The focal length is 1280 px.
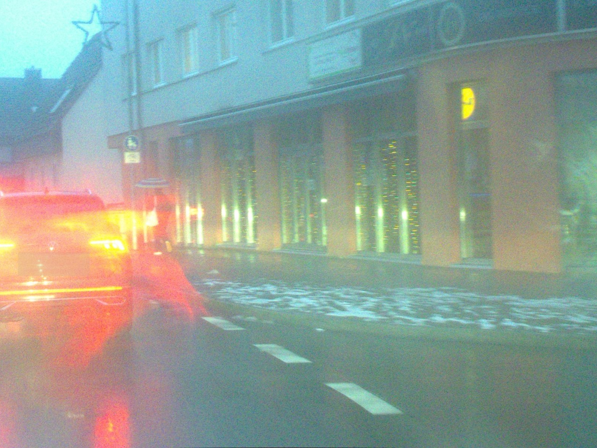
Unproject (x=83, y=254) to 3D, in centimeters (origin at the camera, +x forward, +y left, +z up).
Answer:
(1327, 224, -32)

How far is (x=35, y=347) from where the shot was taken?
1305cm

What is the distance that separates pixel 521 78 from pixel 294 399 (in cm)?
1096

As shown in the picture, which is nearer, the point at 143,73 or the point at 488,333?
the point at 488,333

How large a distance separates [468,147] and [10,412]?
9.69m

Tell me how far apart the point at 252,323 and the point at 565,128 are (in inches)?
232

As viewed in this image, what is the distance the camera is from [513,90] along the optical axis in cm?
1908

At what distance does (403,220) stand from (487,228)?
2629 millimetres

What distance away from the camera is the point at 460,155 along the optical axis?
20195 millimetres

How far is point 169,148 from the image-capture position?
33789 mm

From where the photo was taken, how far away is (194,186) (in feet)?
112

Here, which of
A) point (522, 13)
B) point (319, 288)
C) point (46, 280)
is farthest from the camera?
point (522, 13)

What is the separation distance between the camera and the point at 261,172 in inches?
1163

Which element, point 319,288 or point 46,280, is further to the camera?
point 319,288

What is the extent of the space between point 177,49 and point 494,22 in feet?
55.0

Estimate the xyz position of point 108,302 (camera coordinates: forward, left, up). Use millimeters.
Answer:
(13259, 1970, -811)

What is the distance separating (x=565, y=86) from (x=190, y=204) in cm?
1802

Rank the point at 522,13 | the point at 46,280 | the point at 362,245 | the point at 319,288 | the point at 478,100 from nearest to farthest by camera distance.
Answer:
the point at 46,280 → the point at 319,288 → the point at 522,13 → the point at 478,100 → the point at 362,245

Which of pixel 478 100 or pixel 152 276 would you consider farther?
pixel 478 100

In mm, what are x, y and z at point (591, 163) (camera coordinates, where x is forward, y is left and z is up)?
(18554, -4240, 869)

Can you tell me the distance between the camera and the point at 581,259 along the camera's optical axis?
18.5 metres

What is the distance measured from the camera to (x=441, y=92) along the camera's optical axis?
20636 millimetres

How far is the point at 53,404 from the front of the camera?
1308cm
